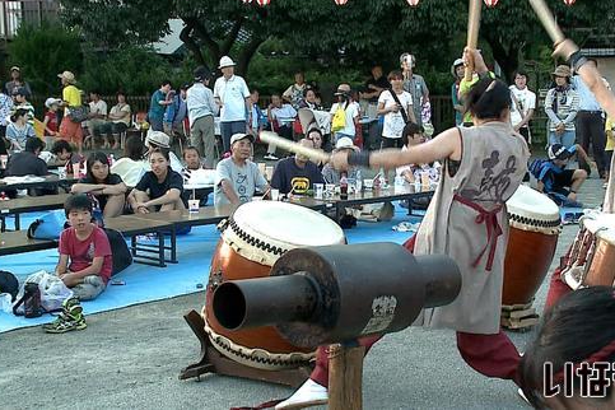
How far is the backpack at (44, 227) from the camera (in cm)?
682.0
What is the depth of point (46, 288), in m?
6.197
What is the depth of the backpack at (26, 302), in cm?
609.0
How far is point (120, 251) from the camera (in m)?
7.066
